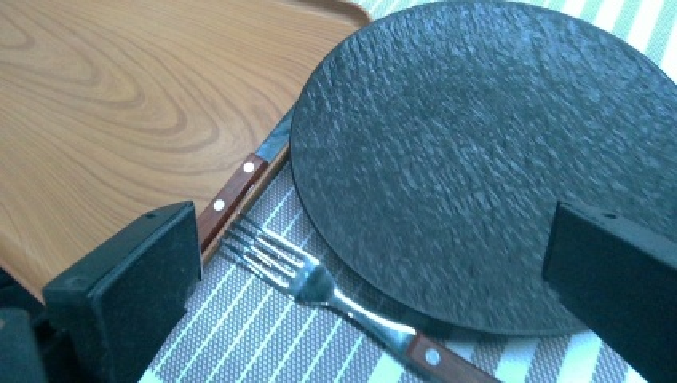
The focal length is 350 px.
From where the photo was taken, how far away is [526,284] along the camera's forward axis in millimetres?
153

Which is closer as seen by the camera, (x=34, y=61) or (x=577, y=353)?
(x=577, y=353)

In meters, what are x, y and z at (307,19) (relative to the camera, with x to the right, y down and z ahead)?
(-0.024, -0.134, 0.270)

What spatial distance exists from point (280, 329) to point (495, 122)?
6.44 inches

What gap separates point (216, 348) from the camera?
0.558 ft

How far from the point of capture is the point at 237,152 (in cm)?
21.8

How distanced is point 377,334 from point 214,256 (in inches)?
3.81

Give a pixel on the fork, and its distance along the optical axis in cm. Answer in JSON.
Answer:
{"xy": [320, 283], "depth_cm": 17.7}

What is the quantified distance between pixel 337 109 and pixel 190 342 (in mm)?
148

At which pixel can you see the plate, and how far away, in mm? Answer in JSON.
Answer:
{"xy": [494, 160], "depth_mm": 188}

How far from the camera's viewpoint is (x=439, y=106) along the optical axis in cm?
20.7

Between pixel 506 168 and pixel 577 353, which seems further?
pixel 506 168

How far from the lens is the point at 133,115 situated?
24.1cm

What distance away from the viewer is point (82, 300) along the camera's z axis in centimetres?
5.4

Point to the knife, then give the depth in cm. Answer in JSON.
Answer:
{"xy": [240, 184], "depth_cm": 19.8}

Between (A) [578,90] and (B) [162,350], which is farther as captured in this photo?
(A) [578,90]

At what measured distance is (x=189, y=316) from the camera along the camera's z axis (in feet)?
0.583

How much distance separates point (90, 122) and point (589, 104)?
32.1cm

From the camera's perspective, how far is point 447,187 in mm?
182

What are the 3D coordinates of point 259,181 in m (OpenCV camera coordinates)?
(-0.046, -0.006, 0.203)
